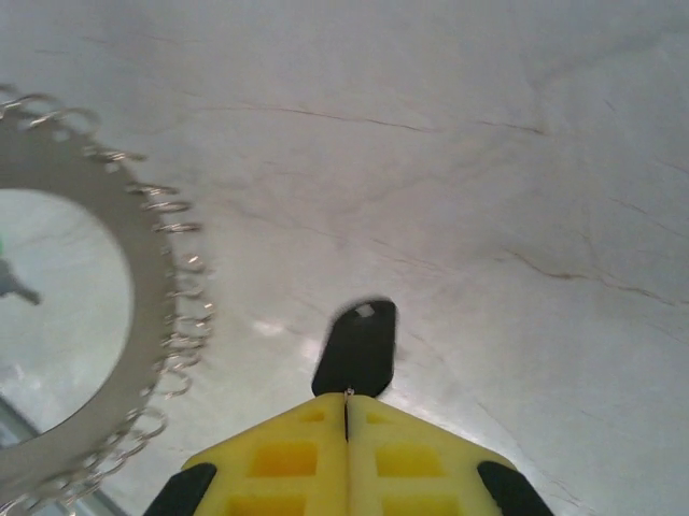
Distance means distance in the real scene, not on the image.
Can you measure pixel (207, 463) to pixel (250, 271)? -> about 14.7 cm
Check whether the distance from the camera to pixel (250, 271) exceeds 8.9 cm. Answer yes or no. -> yes
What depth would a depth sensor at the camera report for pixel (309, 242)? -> about 19.3 cm
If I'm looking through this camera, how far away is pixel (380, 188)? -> about 17.9 cm
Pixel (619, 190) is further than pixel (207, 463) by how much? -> about 8.2 cm
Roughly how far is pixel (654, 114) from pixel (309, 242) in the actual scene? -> about 13.6 cm
